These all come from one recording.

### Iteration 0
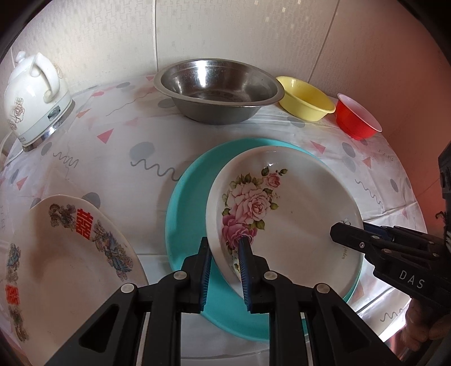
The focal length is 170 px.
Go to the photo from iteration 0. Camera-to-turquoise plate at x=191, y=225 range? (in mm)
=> approx. 137 mm
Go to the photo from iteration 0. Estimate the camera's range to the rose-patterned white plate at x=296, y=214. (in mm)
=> approx. 157 mm

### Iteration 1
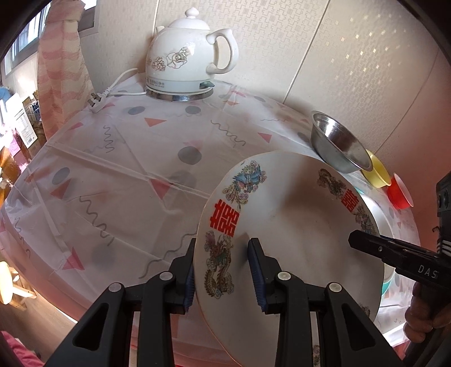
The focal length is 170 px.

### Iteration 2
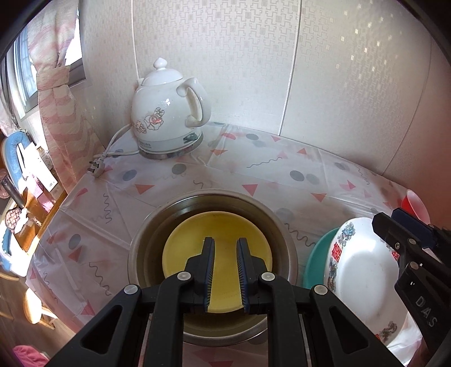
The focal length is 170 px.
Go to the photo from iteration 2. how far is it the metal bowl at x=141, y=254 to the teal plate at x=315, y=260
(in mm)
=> approx. 219 mm
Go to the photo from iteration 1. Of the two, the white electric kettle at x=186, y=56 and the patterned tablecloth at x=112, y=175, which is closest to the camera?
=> the patterned tablecloth

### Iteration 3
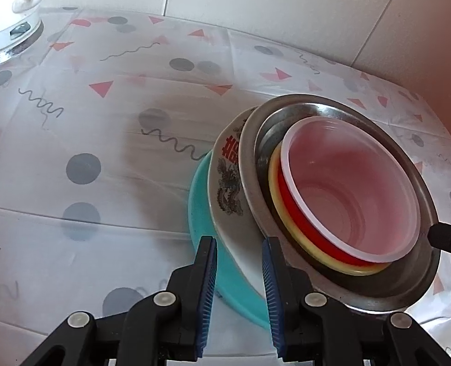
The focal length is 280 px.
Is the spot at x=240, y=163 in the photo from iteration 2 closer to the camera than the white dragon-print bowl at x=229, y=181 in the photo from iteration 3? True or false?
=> false
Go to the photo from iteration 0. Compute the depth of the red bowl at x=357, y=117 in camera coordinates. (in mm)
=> approx. 213 mm
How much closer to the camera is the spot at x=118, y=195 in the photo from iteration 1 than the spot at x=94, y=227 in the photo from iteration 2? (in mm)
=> 66 mm
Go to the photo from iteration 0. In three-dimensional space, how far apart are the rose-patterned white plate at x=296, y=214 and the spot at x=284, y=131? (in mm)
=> approx. 128 mm
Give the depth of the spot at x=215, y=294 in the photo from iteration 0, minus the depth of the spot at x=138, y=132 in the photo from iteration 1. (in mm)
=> -106 mm
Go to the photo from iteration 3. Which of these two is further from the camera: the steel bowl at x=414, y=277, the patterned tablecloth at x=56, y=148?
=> the patterned tablecloth
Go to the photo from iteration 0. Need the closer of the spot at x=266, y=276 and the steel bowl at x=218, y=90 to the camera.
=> the spot at x=266, y=276
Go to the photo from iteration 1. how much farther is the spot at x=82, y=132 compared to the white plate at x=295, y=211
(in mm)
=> approx. 33 mm
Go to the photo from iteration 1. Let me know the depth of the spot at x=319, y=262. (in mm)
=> approx. 143 mm
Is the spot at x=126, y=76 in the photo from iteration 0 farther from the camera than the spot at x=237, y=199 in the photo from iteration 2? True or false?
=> true
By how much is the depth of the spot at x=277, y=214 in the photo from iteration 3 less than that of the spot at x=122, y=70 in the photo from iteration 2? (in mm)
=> 180 mm
